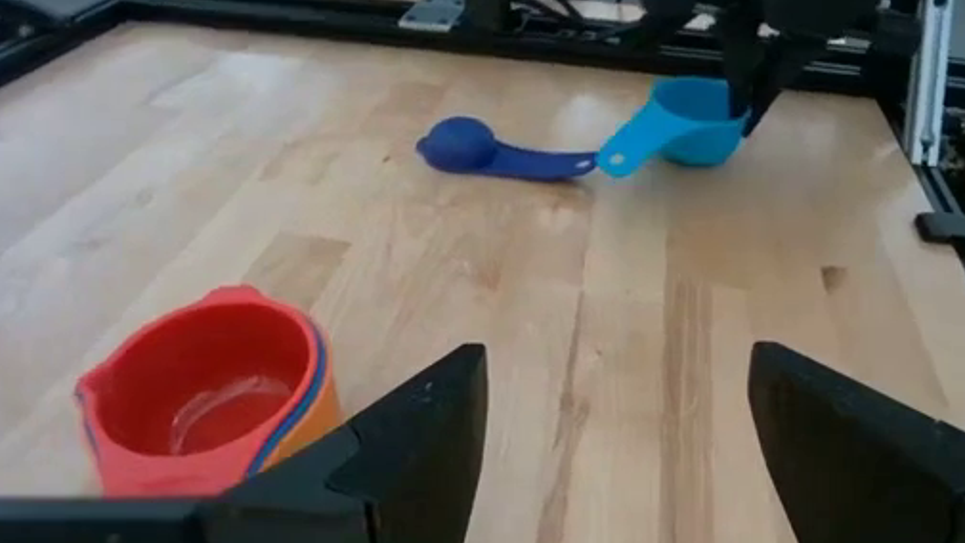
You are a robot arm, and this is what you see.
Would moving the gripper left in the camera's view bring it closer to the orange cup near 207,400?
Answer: Yes
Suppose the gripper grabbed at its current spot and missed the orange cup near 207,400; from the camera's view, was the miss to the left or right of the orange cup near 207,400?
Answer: Right
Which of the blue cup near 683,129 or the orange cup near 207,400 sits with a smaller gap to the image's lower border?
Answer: The orange cup
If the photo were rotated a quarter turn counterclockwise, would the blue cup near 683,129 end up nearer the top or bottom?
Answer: Top
